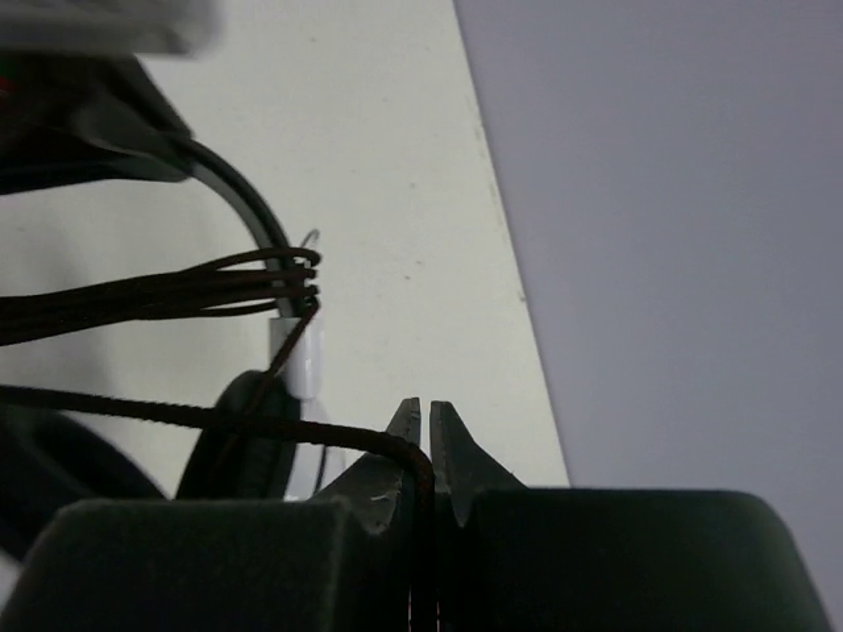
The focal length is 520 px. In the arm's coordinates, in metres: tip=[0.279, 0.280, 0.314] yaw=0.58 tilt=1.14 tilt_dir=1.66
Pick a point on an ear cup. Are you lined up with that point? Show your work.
Ear cup: pixel (244, 479)
Going straight down, the gripper lands at: (277, 391)
Offset right in the image ≈ -0.003 m
Offset up in the image ≈ -0.037 m
Image right, in the arm's axes = (cos(yaw), sin(yaw)) = (cos(0.58), sin(0.58)) = (0.836, 0.548)
Image up, in the arm's axes = (-sin(yaw), cos(yaw)) = (-0.548, 0.836)
Move = offset right × image right + offset up × image up = -0.003 × (0.836, 0.548) + (-0.037) × (-0.548, 0.836) = (0.018, -0.033) m
New position = tip + move = (0.279, 0.280) + (0.018, -0.033) = (0.297, 0.247) m
Distance to move = √(0.018² + (-0.033)²) = 0.038 m
Lined up (within 0.02 m)? 0.038 ≥ 0.02, so no
